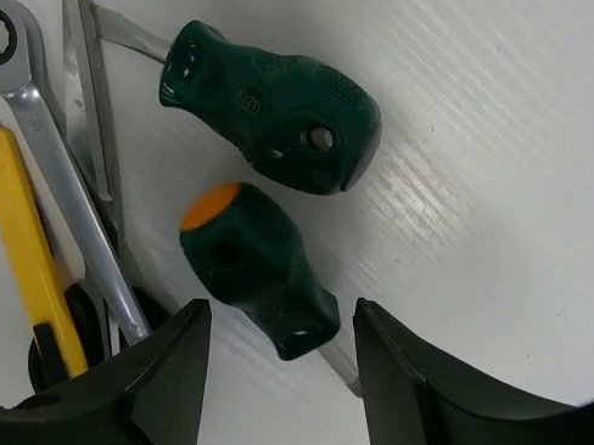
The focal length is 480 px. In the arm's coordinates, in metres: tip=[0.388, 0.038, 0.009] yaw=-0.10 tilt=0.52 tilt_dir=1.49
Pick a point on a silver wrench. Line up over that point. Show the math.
Silver wrench: at (15, 71)
Spot straight below the gripper: (281, 313)
Error right in the image ≈ -0.079 m
Error up in the image ≈ 0.073 m
Image right, in the arm's axes = (cos(yaw), sin(yaw)) = (cos(-0.10), sin(-0.10)) = (0.995, -0.100)
Image up, in the arm's axes = (-sin(yaw), cos(yaw)) = (0.100, 0.995)
Move = error right × image right + error up × image up = -0.079 × (0.995, -0.100) + 0.073 × (0.100, 0.995) = (-0.071, 0.081) m
Goal = tip + move = (0.388, 0.038) + (-0.071, 0.081) = (0.317, 0.119) m
Length of the move = √((-0.071)² + 0.081²) = 0.108 m
Lined up before the move (within 0.02 m)? 0.108 ≥ 0.02, so no
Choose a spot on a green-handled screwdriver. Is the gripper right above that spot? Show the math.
Green-handled screwdriver: at (301, 122)
Spot straight below the gripper: (281, 313)
Error right in the image ≈ 0.005 m
Error up in the image ≈ 0.059 m
Image right, in the arm's axes = (cos(yaw), sin(yaw)) = (cos(-0.10), sin(-0.10)) = (0.995, -0.100)
Image up, in the arm's axes = (-sin(yaw), cos(yaw)) = (0.100, 0.995)
Move = error right × image right + error up × image up = 0.005 × (0.995, -0.100) + 0.059 × (0.100, 0.995) = (0.011, 0.058) m
Goal = tip + move = (0.388, 0.038) + (0.011, 0.058) = (0.399, 0.096) m
Length of the move = √(0.011² + 0.058²) = 0.059 m
Lined up (within 0.02 m)? 0.059 ≥ 0.02, so no
